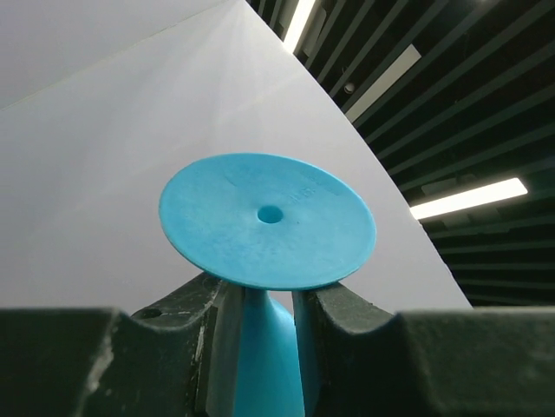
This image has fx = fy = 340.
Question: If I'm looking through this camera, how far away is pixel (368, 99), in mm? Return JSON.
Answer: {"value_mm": 2863}

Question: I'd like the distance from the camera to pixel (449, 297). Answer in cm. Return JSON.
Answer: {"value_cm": 71.5}

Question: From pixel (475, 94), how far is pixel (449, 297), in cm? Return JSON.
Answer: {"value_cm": 186.0}

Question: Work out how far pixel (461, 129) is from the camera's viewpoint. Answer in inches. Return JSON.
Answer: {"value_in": 91.2}

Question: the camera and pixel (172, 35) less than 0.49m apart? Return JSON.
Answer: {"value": false}

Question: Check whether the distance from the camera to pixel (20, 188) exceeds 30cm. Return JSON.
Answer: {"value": true}

